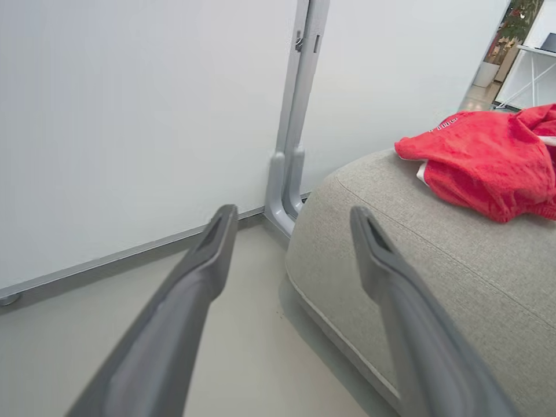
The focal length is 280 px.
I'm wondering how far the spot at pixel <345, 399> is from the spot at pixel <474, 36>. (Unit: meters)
1.250 meters

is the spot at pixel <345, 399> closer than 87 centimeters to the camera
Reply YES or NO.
YES

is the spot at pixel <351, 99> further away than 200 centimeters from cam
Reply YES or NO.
NO

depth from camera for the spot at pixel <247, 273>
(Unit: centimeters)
71.4 centimeters

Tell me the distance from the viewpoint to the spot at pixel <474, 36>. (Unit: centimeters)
98.9 centimeters

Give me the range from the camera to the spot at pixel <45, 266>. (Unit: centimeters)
52.9 centimeters

